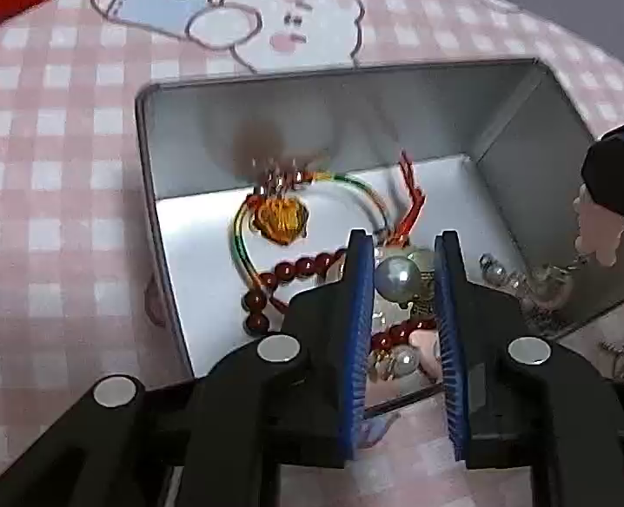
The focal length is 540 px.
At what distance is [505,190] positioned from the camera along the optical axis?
0.693 ft

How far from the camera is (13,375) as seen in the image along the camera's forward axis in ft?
0.507

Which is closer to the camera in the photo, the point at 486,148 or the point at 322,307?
the point at 322,307

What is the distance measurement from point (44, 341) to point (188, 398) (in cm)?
10.5

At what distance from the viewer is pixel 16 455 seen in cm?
14.5

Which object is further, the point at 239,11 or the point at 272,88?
the point at 239,11

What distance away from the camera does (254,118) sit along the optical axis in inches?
6.21

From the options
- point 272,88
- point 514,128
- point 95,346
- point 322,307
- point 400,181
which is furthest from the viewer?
point 400,181

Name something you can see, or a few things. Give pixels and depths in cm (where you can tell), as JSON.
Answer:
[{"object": "amber charm", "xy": [279, 219], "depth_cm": 18.9}, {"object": "open silver tin", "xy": [314, 100], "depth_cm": 15.6}, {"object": "small pink charm", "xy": [592, 226], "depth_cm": 12.3}, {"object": "red bead bracelet", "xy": [296, 273]}]

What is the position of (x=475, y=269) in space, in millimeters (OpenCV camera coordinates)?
(64, 8, 206)

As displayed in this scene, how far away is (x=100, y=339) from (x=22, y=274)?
0.117ft

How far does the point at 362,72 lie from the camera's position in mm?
151

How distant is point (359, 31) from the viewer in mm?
246

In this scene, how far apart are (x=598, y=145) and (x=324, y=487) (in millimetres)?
130

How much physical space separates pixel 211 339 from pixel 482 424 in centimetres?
11.6

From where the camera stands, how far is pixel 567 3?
67.0 cm

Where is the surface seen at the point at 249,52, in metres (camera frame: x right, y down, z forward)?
(-0.029, -0.087, 0.226)

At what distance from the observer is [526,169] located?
196mm
